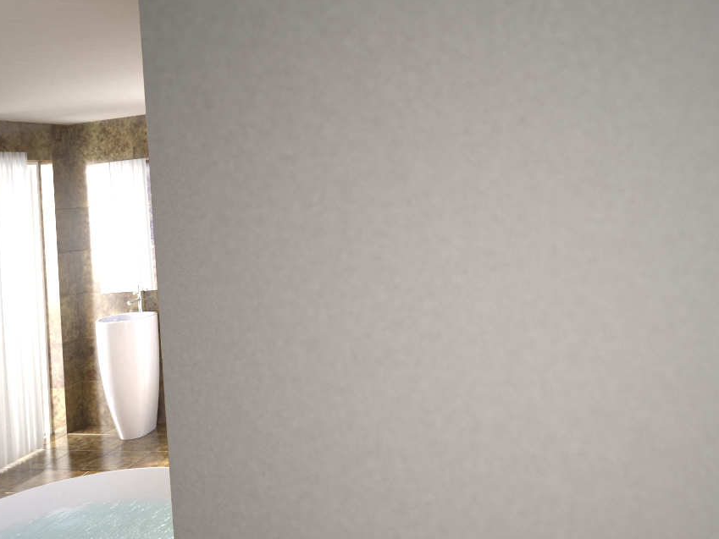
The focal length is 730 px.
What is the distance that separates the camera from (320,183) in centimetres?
151

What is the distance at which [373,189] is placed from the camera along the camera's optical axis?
1.48 meters

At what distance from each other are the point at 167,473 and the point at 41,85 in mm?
2382

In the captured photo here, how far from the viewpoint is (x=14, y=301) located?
18.6ft

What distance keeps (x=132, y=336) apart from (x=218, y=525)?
14.3 feet

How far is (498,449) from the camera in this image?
1.48 meters

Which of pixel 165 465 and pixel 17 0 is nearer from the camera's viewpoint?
pixel 17 0

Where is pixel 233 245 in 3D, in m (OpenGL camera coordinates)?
(-0.27, 0.05, -1.59)

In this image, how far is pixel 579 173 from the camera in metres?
1.35

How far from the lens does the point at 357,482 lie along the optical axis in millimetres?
1576

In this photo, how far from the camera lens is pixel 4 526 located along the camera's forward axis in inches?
175

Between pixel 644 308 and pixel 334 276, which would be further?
pixel 334 276

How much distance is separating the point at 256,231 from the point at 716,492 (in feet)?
3.22

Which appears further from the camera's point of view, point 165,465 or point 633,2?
point 165,465

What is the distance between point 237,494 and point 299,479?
15 centimetres

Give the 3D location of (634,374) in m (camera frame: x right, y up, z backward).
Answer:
(0.50, -0.18, -1.38)

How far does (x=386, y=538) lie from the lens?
1.57 meters

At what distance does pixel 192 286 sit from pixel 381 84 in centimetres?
60

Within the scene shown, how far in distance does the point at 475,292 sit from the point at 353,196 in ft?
1.01

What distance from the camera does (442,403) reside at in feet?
4.92

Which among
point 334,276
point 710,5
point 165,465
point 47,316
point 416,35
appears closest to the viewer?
point 710,5

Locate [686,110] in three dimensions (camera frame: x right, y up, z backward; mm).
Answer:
(591, 282, -1278)

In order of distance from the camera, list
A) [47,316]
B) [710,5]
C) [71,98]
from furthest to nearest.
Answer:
[47,316] → [71,98] → [710,5]
